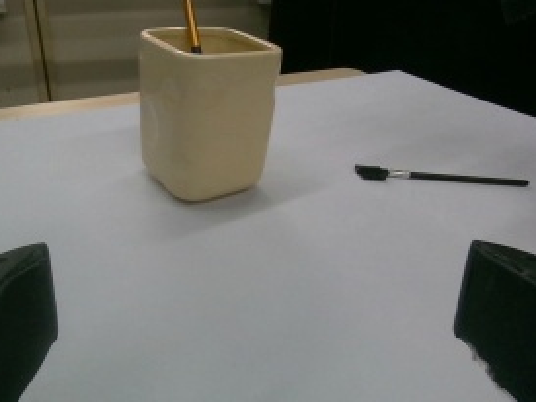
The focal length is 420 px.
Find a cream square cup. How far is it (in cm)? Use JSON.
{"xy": [207, 90], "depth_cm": 26.7}
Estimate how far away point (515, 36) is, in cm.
97.3
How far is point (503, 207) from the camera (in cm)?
35.6
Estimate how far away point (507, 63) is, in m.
1.01
